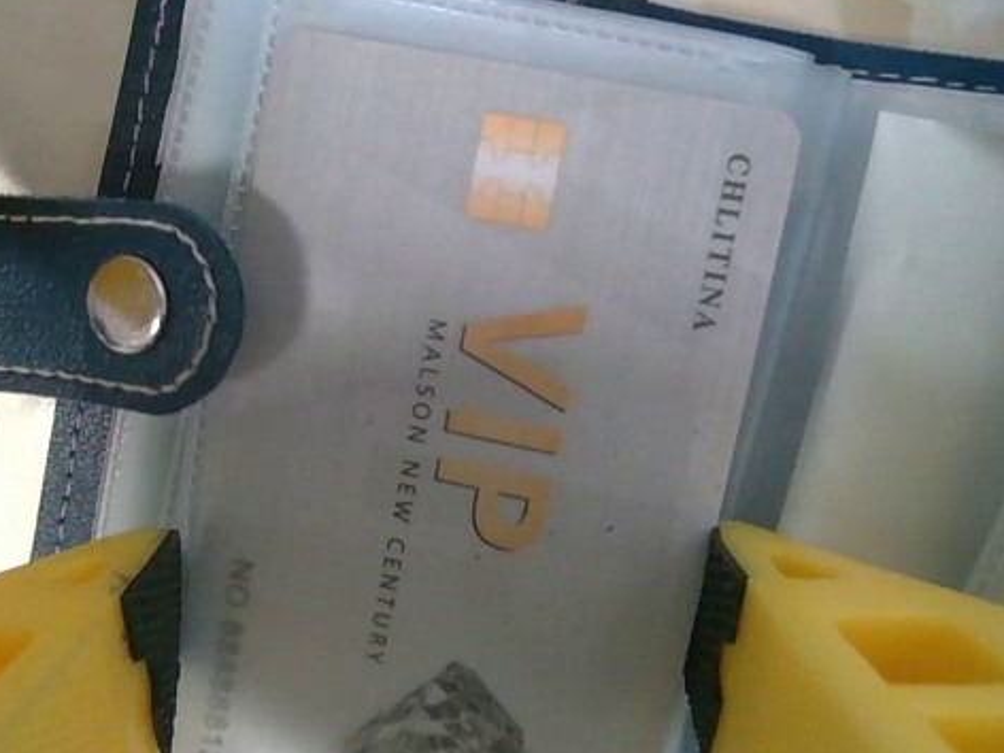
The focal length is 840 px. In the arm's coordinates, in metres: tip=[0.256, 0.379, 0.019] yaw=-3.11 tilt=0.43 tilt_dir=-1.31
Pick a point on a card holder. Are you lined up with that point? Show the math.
Card holder: at (166, 13)
Spot straight below the gripper: (435, 572)
Offset right in the picture ~ -0.032 m
Offset up in the picture ~ 0.065 m
Picture right, in the arm's axes = (cos(yaw), sin(yaw)) = (cos(-3.11), sin(-3.11)) = (-1.000, -0.032)
Picture up, in the arm's axes = (-sin(yaw), cos(yaw)) = (0.032, -1.000)
Move = offset right * picture right + offset up * picture up = -0.032 * (-1.000, -0.032) + 0.065 * (0.032, -1.000) = (0.034, -0.064) m
Target = tip + move = (0.256, 0.379) + (0.034, -0.064) = (0.290, 0.315) m
Distance to move = sqrt(0.034**2 + (-0.064)**2) = 0.072 m
Lined up (within 0.02 m)? 0.072 >= 0.02, so no
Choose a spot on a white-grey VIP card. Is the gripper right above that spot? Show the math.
White-grey VIP card: at (534, 375)
Spot straight below the gripper: (435, 572)
Offset right in the picture ~ 0.012 m
Offset up in the picture ~ 0.024 m
Picture right, in the arm's axes = (cos(yaw), sin(yaw)) = (cos(-3.11), sin(-3.11)) = (-1.000, -0.032)
Picture up, in the arm's axes = (-sin(yaw), cos(yaw)) = (0.032, -1.000)
Move = offset right * picture right + offset up * picture up = 0.012 * (-1.000, -0.032) + 0.024 * (0.032, -1.000) = (-0.011, -0.024) m
Target = tip + move = (0.256, 0.379) + (-0.011, -0.024) = (0.245, 0.355) m
Distance to move = sqrt((-0.011)**2 + (-0.024)**2) = 0.026 m
Lined up (within 0.02 m)? 0.026 >= 0.02, so no
